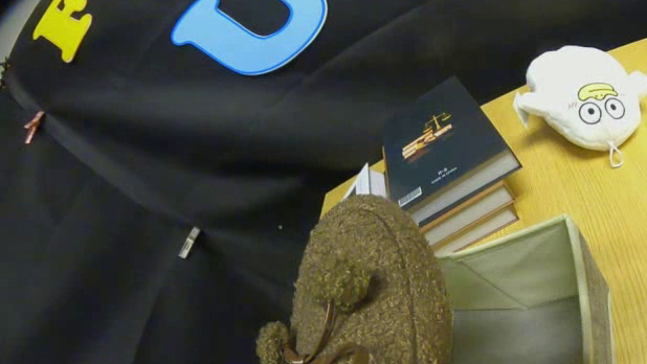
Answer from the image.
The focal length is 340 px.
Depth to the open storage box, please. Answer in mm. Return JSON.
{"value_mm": 129}
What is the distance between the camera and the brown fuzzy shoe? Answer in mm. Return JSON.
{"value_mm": 123}
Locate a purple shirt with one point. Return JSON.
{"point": null}
